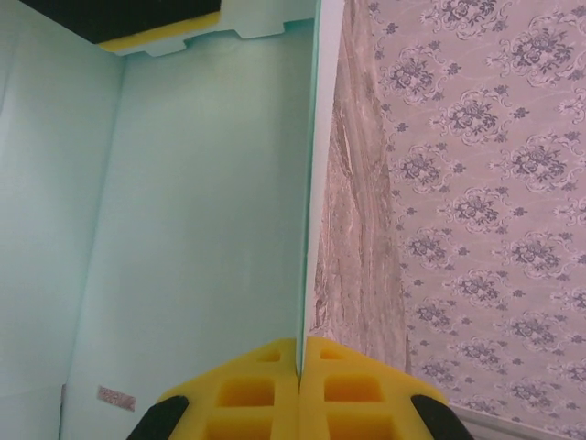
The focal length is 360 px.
Query: Estimate the distance that separates the spot at (571, 355) and the spot at (355, 77). (in millimetres) Tell me briefly.
Result: Roughly 452 mm.
Query: Distance to the spot at (469, 169) exceeds distance to the spot at (355, 77) by how much, in millimetres? Tell me briefly.
Result: I'd say 63 mm.
Query: How far does the camera sit from the spot at (115, 311), in millimetres? Tell me briefly.
Result: I'd estimate 144 mm.
Query: Distance of the spot at (151, 130) from the lens, in millimetres? Tell me briefly.
Result: Around 143 mm.
Query: How far into the scene is the spot at (130, 372), counting from the camera, in millimetres? Tell me briefly.
Result: I'd estimate 141 mm.
Query: Depth reading at the spot at (571, 355), in millimetres? Tell me briefly.
Result: 464 mm.
Query: The spot at (469, 324): more than 790 mm from the lens or not? (Y/N)
Result: N
Query: The spot at (469, 169) and the spot at (469, 324): distance, in millimetres? Tell me briefly.
Result: Somewhere around 238 mm.
